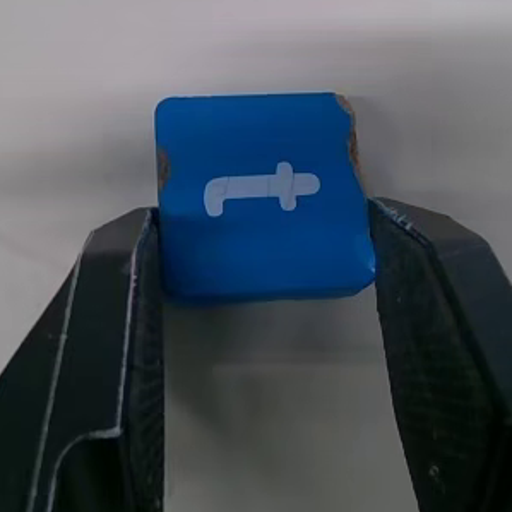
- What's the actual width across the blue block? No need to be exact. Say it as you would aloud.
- three centimetres
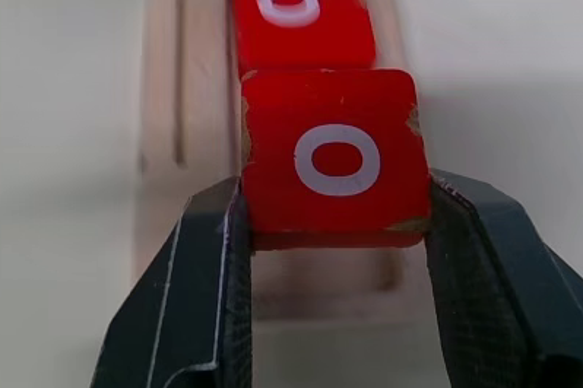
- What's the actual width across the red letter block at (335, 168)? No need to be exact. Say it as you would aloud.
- three centimetres
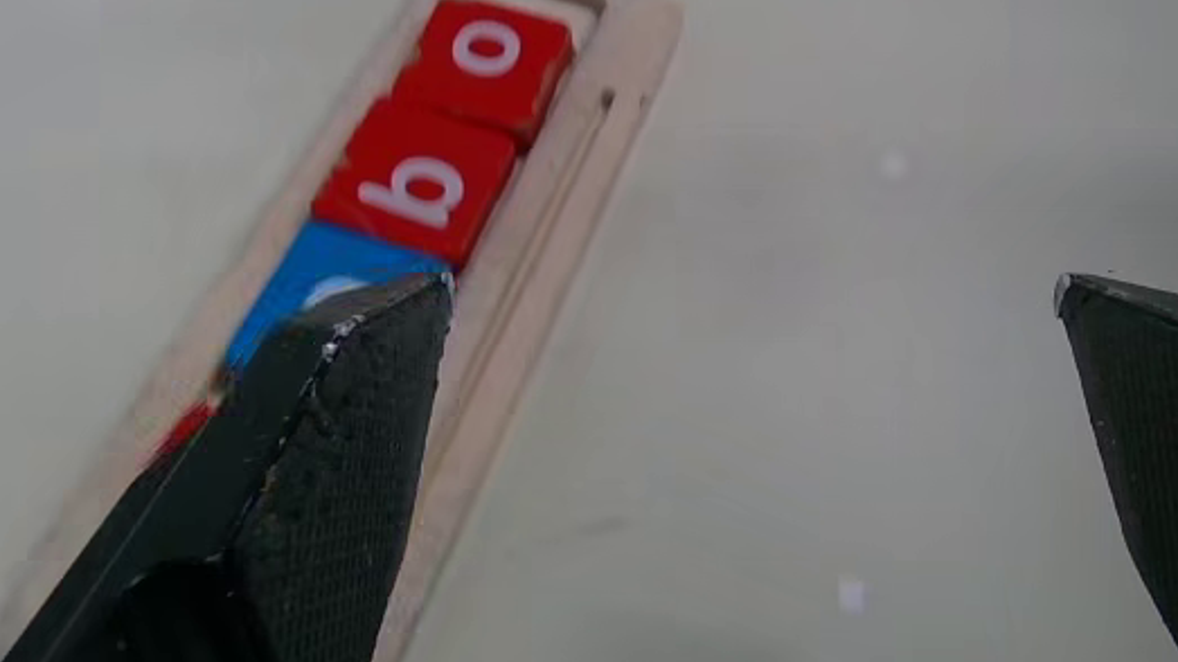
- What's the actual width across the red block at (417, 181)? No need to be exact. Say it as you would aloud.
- three centimetres
